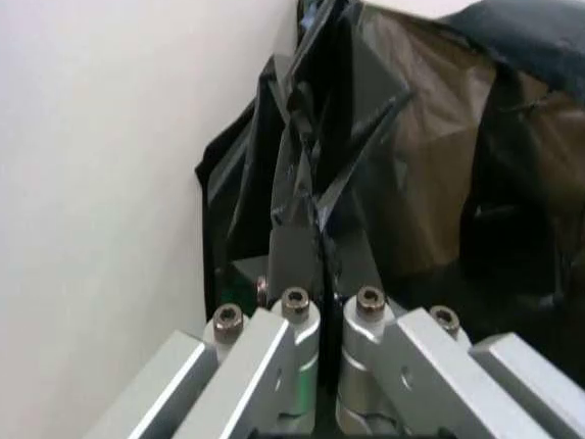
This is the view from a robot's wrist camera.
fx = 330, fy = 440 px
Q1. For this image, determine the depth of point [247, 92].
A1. About 403 millimeters

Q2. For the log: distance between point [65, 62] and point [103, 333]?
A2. About 242 millimeters

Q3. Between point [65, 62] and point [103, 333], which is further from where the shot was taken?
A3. Point [103, 333]

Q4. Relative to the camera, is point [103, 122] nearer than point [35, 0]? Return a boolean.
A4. False

